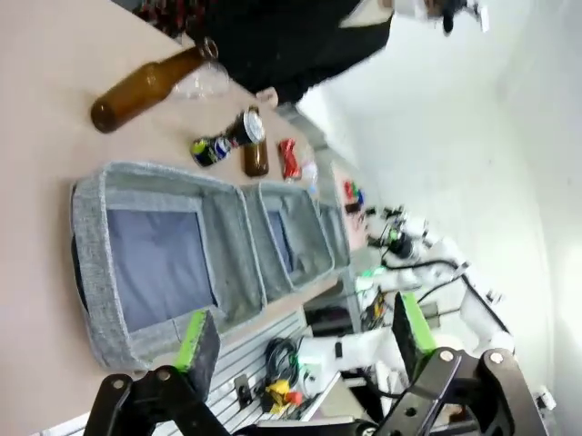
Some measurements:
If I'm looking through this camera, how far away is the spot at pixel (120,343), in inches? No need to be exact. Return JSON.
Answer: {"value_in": 11}
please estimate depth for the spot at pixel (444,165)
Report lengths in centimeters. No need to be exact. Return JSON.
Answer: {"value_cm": 337}
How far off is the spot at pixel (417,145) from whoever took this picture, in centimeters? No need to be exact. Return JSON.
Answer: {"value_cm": 348}
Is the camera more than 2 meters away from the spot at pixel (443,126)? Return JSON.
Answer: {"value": true}
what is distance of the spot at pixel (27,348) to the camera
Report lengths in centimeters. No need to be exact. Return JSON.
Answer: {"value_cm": 23}
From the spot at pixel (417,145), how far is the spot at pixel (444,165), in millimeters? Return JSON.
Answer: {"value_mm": 377}
